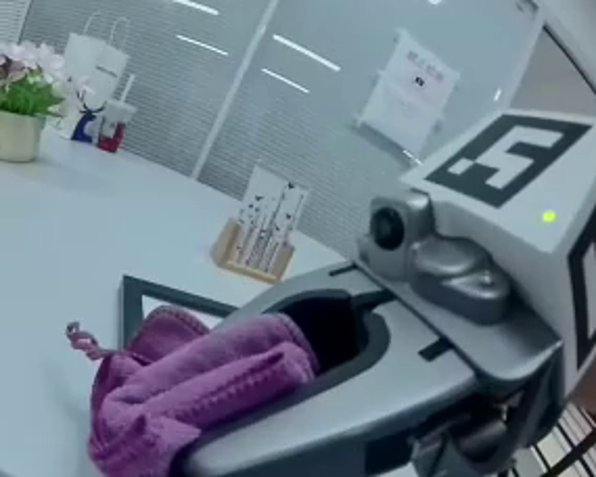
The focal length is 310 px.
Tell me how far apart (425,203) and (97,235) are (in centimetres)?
30.6

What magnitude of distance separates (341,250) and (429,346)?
1.499 metres

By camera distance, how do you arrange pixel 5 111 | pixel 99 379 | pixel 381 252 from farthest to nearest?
pixel 5 111 → pixel 381 252 → pixel 99 379

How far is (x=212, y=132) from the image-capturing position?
1.373m

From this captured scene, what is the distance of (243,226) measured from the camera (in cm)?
42.1

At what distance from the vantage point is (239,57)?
1.323m

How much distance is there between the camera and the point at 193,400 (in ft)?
0.287

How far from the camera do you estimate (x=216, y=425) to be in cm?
9.0

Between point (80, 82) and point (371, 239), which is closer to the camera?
point (371, 239)

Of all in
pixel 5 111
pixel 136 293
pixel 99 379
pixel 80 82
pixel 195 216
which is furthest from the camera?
pixel 195 216

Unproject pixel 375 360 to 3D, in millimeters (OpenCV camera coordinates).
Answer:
(28, 39, 107)

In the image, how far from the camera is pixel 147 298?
23.2 centimetres

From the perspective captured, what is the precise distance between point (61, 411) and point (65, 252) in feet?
0.582

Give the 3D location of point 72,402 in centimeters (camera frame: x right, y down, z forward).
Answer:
(-10.8, 8.0, 11.4)

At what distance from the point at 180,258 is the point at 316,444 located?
315 mm

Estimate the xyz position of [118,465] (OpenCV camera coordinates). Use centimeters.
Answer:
(-5.3, 7.3, 7.2)

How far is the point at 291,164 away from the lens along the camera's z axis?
146.7 cm

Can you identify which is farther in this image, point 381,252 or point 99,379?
point 381,252

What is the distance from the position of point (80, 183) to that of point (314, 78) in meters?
1.199

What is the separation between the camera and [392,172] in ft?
5.092

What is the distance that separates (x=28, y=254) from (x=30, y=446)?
0.182 metres

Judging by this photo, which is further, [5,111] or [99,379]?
[5,111]

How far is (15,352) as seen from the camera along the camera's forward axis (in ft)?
0.377
